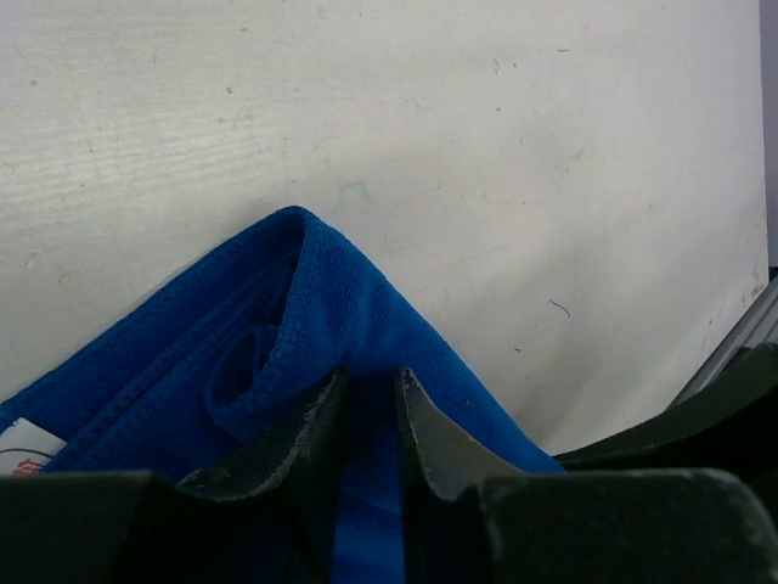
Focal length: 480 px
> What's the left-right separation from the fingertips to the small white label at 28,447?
For the small white label at 28,447: 83 mm left.
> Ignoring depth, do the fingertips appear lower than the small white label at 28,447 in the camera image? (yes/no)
No.
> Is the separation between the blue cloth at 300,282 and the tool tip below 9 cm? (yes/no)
yes
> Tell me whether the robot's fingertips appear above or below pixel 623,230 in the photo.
In the photo, the robot's fingertips are below pixel 623,230.
